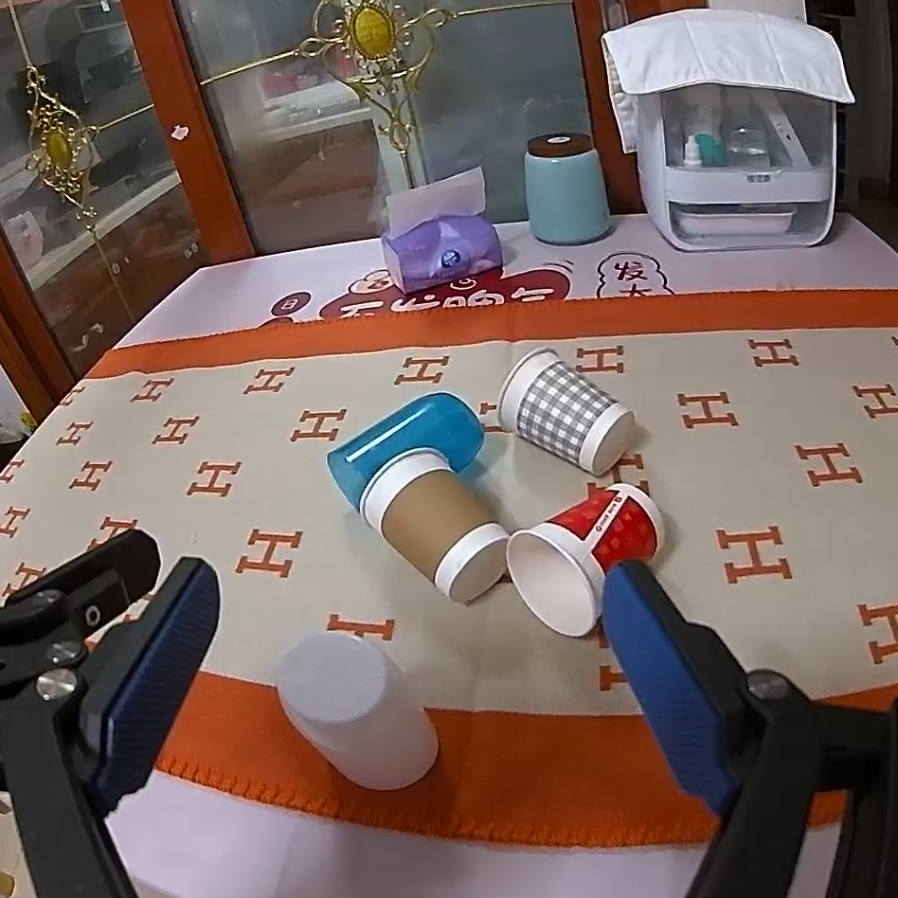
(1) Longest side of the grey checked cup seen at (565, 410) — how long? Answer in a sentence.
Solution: At full length, the grey checked cup seen at (565, 410) measures close to 10.2 cm.
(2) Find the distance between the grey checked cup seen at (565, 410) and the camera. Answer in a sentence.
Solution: From the viewpoint of this photo, the grey checked cup seen at (565, 410) is 39.8 cm away.
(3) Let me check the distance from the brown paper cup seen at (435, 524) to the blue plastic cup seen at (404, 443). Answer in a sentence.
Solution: Taking depth into account, the brown paper cup seen at (435, 524) and the blue plastic cup seen at (404, 443) are 8.4 cm apart.
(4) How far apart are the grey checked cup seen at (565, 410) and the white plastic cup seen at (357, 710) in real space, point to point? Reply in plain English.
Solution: Straight-line distance, the grey checked cup seen at (565, 410) to the white plastic cup seen at (357, 710): 25.4 cm.
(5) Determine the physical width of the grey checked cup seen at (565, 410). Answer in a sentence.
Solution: The grey checked cup seen at (565, 410) is roughly 6.0 cm across.
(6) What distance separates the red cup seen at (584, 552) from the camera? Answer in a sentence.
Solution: The red cup seen at (584, 552) lies at roughly 29.1 cm from the camera.
